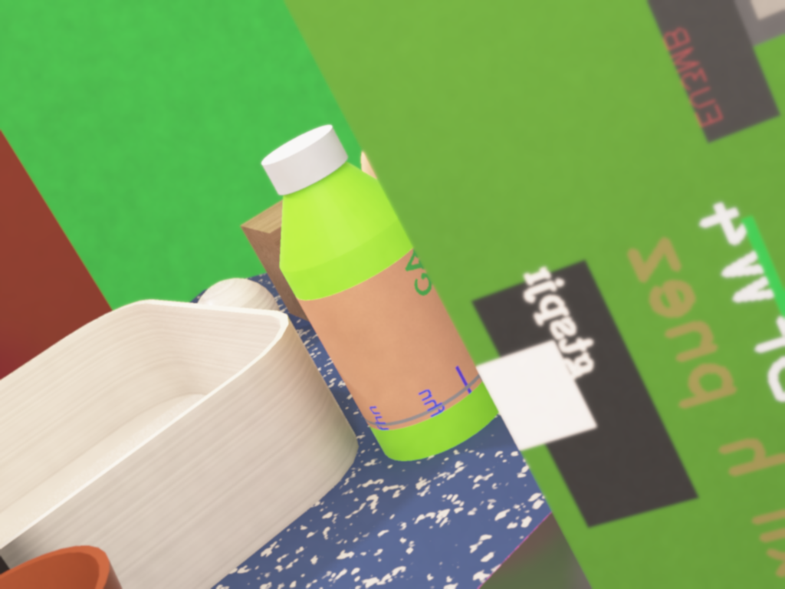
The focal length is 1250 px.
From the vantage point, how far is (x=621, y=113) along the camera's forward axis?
0.198m

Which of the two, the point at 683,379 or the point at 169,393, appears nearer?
the point at 683,379

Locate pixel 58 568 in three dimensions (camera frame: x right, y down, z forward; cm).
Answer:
(-9.6, 7.8, 35.9)

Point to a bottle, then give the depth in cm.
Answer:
[373,302], 46.5 cm

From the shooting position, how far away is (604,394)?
0.220 metres

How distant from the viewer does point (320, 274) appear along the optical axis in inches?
18.23

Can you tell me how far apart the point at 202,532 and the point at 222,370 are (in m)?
0.162

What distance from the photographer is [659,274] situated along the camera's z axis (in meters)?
0.208

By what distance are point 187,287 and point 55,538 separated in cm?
357.9

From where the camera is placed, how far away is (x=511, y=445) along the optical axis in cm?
46.2

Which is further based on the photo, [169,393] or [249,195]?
[249,195]

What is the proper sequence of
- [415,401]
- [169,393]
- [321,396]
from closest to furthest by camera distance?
[415,401], [321,396], [169,393]

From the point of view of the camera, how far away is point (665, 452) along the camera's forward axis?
8.76 inches

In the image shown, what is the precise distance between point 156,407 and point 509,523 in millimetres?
330

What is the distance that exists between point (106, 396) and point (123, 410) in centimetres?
1.3

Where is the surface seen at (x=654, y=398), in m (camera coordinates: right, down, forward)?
(0.046, 0.018, 0.218)

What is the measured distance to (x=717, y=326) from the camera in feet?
0.688

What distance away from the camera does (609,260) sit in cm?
20.9
